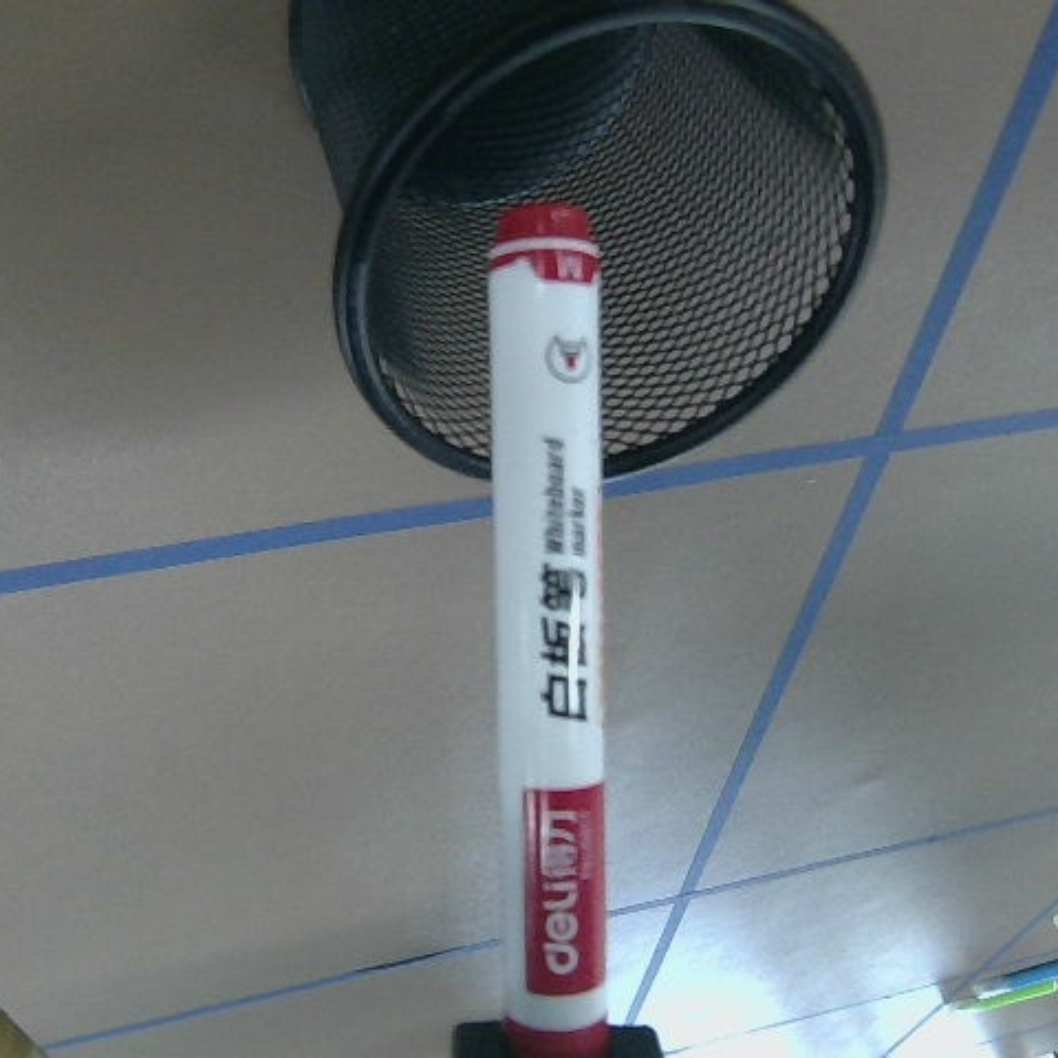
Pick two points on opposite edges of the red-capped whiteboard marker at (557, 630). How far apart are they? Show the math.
True span ≈ 1.4 cm
Edge pixels: (497, 632), (600, 630)
Span in pixels = √((600 - 497)² + (632 - 630)²) = 103 px
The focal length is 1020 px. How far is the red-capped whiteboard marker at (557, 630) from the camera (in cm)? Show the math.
Depth = focal length · true span / span in pixels = 1020 · 1.4 / 103 = 13.9 cm
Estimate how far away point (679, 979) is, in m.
0.826
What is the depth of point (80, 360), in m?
0.279
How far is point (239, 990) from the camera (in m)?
0.641
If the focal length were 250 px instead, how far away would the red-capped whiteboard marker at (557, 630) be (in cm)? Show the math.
Depth = focal length · true span / span in pixels = 250 · 1.4 / 103 = 3.4 cm
